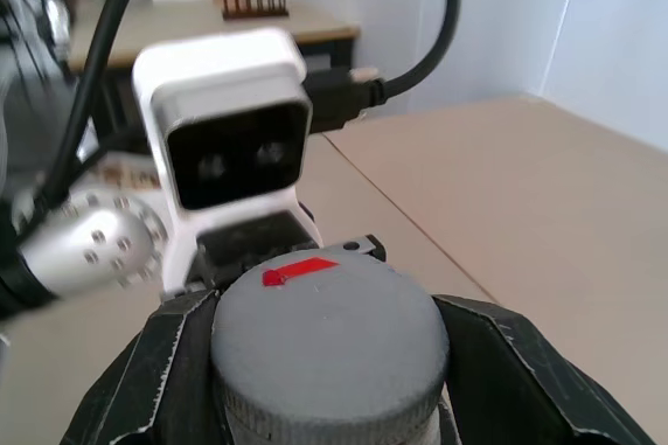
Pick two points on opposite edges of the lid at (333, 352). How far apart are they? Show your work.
Actual span ≈ 4.4 cm
Opposite edges: (213, 336), (445, 368)
Apparent span = √((445 - 213)² + (368 - 336)²) = 234 px
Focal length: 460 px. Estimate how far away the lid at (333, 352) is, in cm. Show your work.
Distance = focal length · actual span / apparent span = 460 · 4.4 / 234 = 8.6 cm
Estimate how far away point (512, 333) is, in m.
0.071
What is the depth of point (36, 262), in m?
0.214
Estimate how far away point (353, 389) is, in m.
0.078
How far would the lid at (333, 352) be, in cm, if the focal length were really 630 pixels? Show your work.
Distance = focal length · actual span / apparent span = 630 · 4.4 / 234 = 11.8 cm
